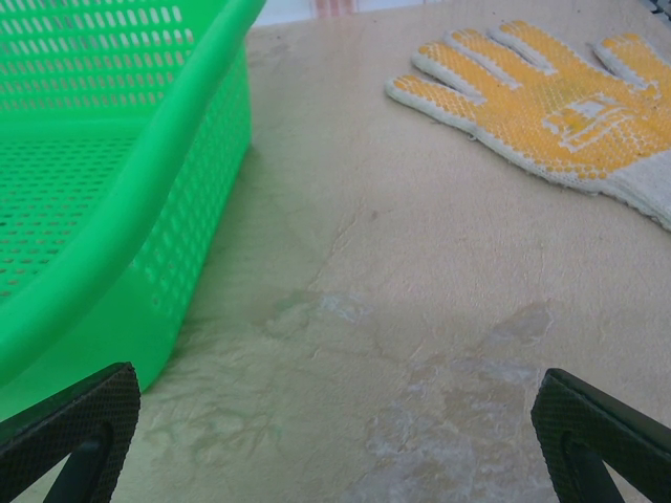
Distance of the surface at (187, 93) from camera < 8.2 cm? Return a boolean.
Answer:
false
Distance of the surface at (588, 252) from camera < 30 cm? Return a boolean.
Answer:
true
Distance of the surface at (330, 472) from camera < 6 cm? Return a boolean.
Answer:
false
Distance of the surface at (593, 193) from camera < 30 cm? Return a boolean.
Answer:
true
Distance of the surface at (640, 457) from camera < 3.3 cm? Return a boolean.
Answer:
false
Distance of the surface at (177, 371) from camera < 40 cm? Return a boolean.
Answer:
true
